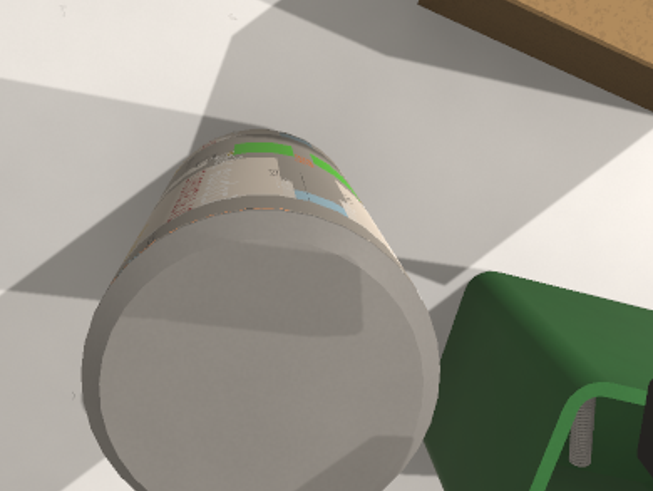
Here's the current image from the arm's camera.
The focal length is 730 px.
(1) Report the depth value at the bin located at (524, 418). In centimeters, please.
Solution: 19.4
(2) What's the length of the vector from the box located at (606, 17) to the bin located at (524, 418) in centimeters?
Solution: 10.1
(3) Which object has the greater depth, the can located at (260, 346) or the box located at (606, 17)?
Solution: box
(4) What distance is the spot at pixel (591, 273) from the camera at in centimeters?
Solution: 26.3
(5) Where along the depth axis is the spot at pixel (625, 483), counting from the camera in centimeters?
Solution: 28.1
